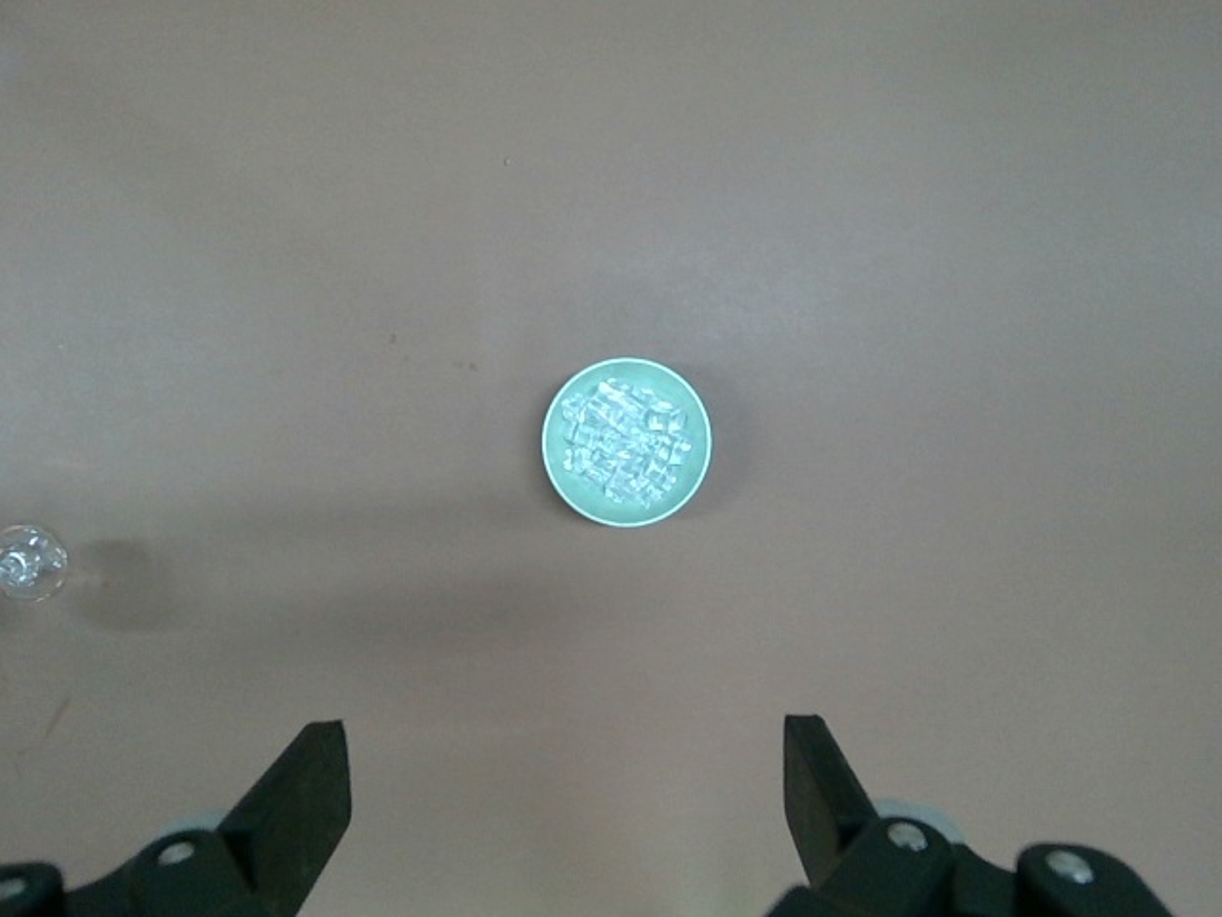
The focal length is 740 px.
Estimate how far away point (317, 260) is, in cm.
61.8
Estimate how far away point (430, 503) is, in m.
0.642
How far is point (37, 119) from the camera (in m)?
0.601
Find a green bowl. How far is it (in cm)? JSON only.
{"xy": [583, 495], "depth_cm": 61.3}
